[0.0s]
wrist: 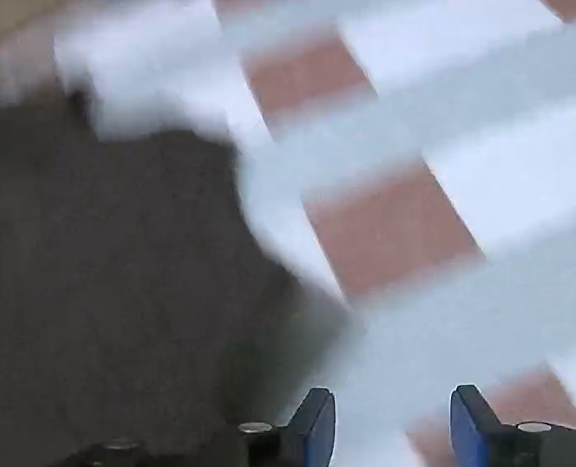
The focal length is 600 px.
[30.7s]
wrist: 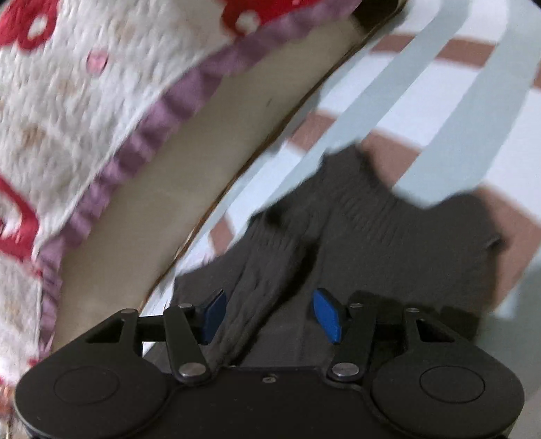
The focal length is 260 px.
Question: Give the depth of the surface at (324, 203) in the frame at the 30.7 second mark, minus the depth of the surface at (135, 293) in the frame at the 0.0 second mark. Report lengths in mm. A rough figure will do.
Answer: -80 mm

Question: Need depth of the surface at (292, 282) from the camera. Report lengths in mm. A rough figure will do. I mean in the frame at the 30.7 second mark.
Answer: 220 mm

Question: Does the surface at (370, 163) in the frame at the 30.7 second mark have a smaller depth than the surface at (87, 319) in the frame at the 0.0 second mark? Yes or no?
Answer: yes

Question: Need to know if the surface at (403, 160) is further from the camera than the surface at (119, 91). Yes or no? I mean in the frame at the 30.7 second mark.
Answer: no

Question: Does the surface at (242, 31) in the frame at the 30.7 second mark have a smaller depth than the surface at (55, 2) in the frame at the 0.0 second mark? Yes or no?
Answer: yes

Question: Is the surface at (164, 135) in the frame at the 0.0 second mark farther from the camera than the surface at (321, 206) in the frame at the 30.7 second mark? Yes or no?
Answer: yes

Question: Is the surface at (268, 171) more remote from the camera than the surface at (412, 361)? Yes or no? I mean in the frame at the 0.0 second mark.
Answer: yes

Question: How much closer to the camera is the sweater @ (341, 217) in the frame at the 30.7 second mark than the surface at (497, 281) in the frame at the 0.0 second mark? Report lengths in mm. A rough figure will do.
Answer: 48 mm

